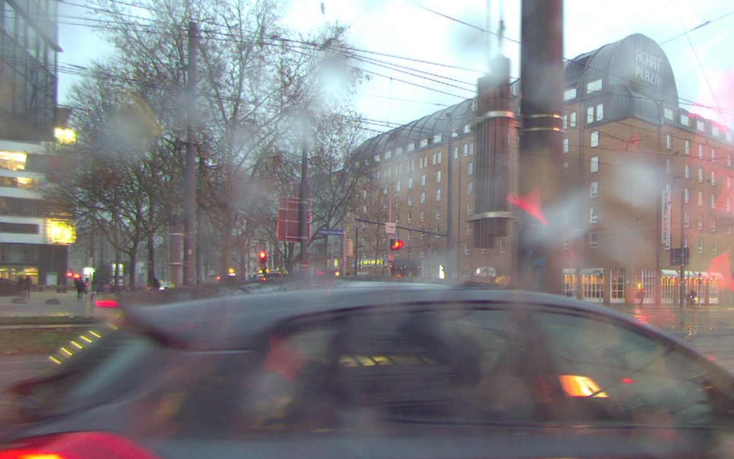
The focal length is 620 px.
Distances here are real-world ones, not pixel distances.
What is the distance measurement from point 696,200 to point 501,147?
7807 centimetres

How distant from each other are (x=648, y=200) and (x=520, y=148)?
67824 mm

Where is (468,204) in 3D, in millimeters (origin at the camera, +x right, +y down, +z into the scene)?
(998, -228, 6020)

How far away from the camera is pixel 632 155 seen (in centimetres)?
6533

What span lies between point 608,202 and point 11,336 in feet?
203

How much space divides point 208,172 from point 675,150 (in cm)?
5805

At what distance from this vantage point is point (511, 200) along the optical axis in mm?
6055

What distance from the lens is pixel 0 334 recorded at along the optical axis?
1647 cm

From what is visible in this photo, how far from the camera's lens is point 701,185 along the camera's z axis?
74381 millimetres

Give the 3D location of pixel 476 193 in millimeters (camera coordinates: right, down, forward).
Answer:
(1064, -335, 5987)

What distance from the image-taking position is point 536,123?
6043mm

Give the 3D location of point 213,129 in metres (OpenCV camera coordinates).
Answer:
(-8.21, -5.16, 35.13)

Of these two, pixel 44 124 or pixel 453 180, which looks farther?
pixel 44 124

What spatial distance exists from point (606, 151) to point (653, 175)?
19.8 feet

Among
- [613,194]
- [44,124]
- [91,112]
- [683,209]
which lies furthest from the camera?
[683,209]

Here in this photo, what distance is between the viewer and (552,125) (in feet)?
19.6

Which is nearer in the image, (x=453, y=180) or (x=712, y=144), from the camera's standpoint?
(x=453, y=180)

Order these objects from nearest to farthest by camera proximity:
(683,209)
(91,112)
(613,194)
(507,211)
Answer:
1. (507,211)
2. (91,112)
3. (613,194)
4. (683,209)

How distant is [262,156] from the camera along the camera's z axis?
35427mm

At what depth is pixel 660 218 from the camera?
67307mm

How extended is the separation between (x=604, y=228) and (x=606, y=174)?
18.6ft

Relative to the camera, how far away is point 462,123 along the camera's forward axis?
6.07 meters

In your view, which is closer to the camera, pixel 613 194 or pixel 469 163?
pixel 469 163
